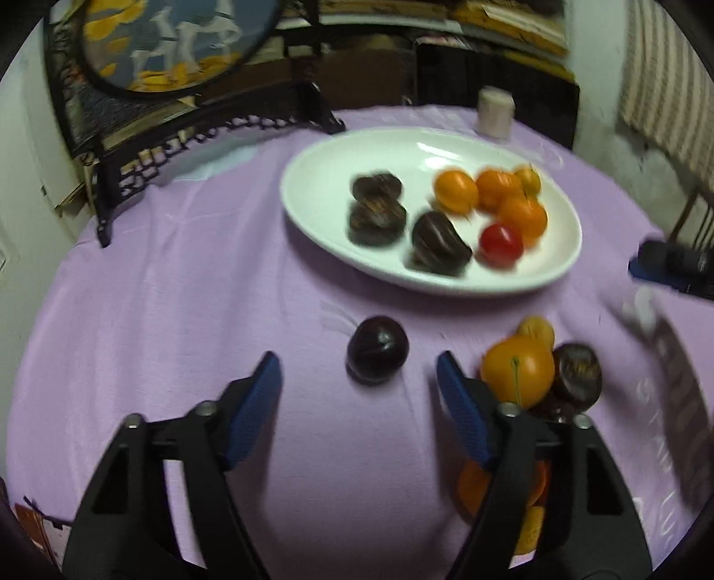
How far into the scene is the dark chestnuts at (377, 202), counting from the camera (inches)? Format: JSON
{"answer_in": 7.1}

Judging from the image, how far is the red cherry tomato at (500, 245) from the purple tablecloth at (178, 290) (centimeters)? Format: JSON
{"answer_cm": 22.6}

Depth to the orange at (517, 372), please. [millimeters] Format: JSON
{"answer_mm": 100}

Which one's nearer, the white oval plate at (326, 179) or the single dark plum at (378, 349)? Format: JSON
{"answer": "single dark plum"}

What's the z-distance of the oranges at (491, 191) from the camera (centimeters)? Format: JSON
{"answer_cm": 19.7}

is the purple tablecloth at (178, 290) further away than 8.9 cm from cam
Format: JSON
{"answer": true}

